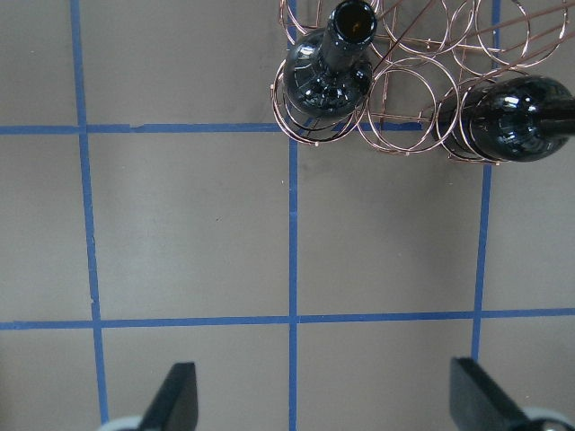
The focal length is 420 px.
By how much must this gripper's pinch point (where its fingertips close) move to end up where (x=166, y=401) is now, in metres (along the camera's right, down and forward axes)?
(-0.046, -0.007, -0.043)

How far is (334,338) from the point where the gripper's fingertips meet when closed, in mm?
390

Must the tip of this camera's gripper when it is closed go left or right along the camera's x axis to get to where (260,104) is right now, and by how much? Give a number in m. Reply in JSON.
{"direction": "left", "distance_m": 0.048}

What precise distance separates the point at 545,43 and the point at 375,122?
8.74 inches

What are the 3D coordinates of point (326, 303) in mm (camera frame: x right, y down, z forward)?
(43, 115, 526)

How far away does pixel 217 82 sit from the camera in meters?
0.479

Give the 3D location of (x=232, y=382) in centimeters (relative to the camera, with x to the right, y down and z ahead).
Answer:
(-7.8, 22.0, 53.7)

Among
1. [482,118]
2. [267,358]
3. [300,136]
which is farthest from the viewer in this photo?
[267,358]

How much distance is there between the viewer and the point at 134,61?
472mm

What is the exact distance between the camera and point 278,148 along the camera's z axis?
1.619 feet

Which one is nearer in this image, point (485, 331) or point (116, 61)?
point (116, 61)

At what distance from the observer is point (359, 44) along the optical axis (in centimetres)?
23.5

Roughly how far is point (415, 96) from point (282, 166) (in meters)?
0.178

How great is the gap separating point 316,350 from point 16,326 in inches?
14.83

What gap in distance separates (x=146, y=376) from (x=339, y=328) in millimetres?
254

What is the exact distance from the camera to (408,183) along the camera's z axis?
1.661 ft

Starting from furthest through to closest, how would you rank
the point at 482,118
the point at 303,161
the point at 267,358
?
the point at 267,358, the point at 303,161, the point at 482,118

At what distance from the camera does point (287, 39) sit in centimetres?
47.5

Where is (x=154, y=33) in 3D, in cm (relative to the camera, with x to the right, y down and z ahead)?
(-15.6, -20.3, 46.8)

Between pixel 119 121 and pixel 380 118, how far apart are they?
30.6 centimetres

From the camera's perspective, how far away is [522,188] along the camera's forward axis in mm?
513

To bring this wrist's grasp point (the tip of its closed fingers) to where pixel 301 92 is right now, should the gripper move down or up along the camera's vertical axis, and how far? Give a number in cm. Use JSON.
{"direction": "up", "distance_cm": 15.4}

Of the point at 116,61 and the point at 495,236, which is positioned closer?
the point at 116,61

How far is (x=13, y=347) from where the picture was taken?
0.517 m

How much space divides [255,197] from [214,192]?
0.050 meters

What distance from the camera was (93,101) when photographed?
47.7cm

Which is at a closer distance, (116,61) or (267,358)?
(116,61)
